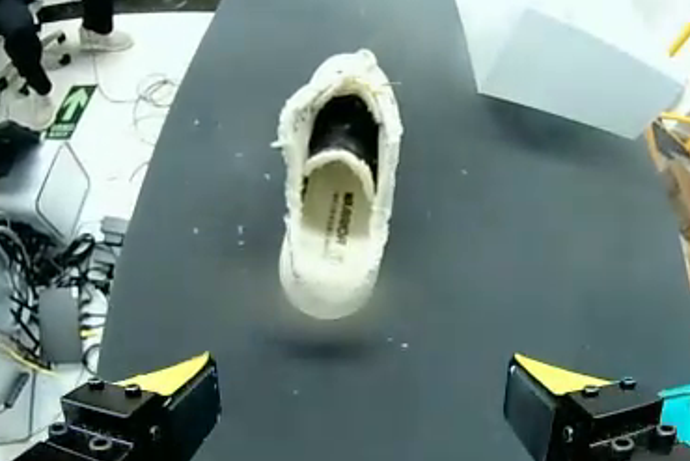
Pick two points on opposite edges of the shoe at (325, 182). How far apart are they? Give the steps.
True size ≈ 7.6 cm
Edges: (286, 177), (392, 192)
Size in pixels = √((392 - 286)² + (192 - 177)²) = 107 px
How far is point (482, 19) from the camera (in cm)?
46.4
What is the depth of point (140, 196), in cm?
32.2
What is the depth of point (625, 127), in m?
0.49
